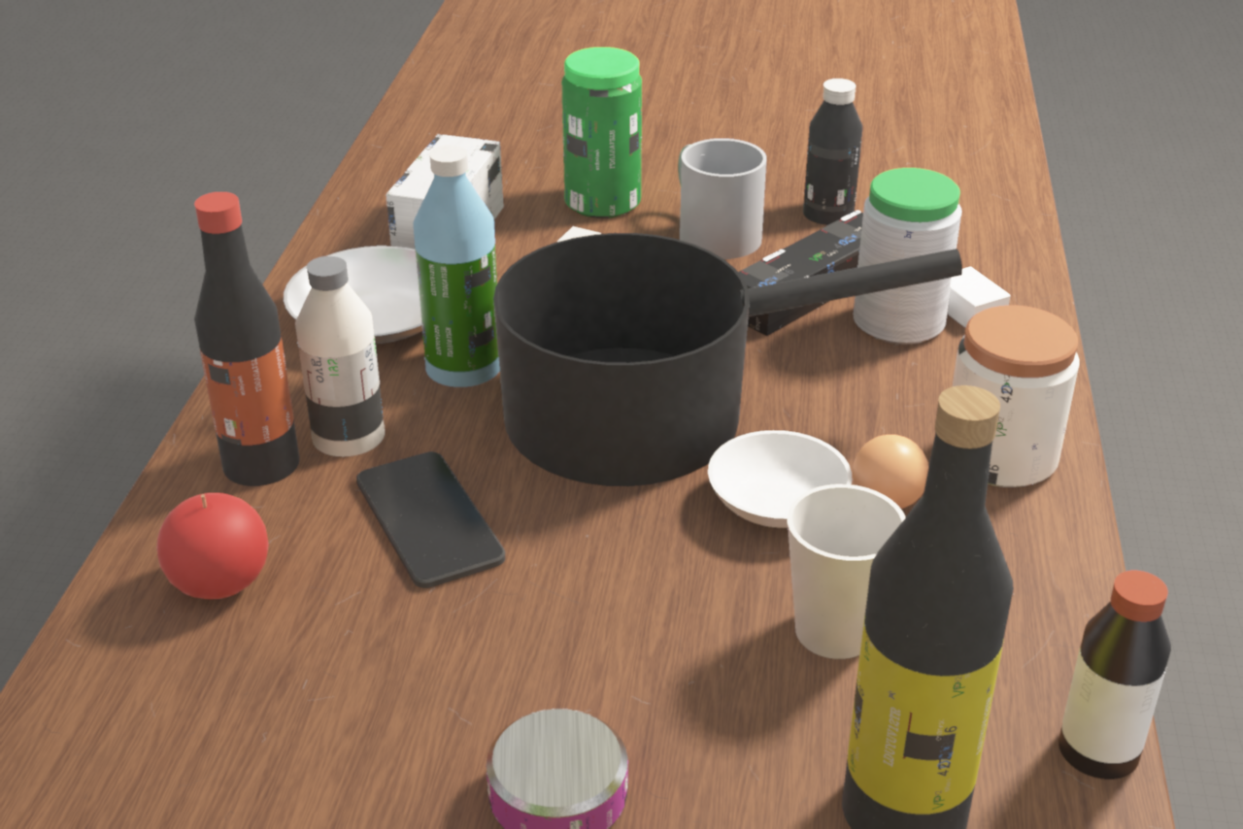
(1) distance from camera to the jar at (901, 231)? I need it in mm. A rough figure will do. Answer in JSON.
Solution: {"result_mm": 1290}
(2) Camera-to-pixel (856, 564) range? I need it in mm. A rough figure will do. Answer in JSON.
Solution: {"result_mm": 977}
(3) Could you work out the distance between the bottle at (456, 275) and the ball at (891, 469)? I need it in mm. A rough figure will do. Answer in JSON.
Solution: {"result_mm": 381}
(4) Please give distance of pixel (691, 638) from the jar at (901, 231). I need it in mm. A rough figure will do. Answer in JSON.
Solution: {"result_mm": 428}
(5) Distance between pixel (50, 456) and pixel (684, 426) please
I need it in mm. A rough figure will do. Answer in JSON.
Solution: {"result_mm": 1672}
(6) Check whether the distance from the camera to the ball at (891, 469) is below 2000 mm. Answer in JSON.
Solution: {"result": true}
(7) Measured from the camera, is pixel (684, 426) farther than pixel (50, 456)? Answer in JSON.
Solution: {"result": false}
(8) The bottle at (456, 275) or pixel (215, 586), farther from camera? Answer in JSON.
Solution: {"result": "bottle at (456, 275)"}
